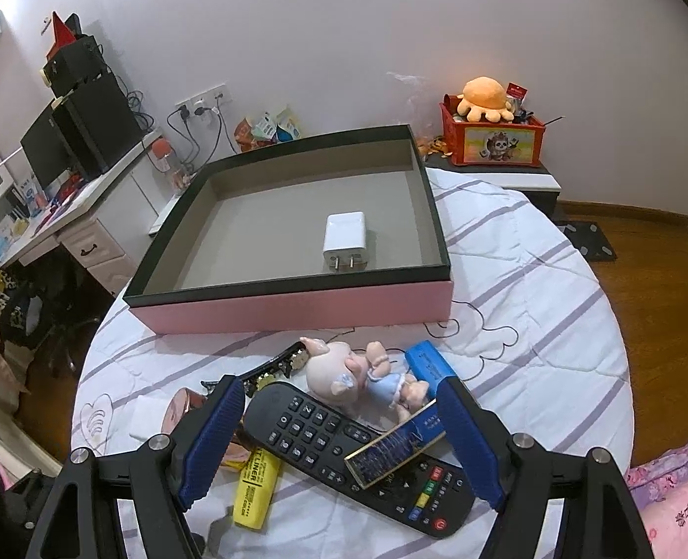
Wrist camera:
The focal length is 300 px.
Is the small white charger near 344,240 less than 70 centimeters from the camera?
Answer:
yes
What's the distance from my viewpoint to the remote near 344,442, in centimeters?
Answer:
around 15.9 centimeters
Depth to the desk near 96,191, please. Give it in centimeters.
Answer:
around 73.7 centimeters
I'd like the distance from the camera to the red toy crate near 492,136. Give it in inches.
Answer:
around 31.8 inches
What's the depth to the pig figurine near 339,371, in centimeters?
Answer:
around 16.9 centimeters
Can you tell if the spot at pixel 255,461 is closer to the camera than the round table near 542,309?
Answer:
yes
